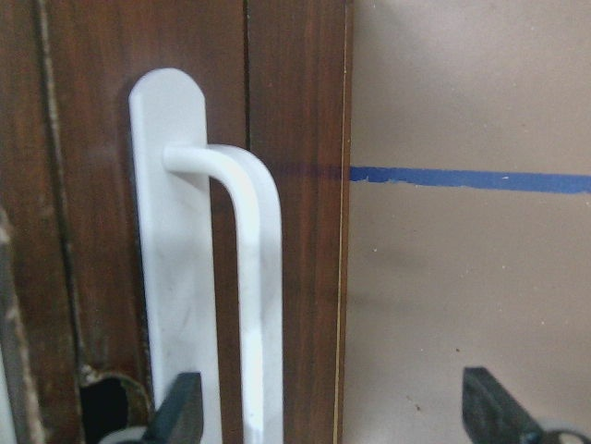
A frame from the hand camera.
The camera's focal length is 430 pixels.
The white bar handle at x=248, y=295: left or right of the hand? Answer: Left, judging by the image.
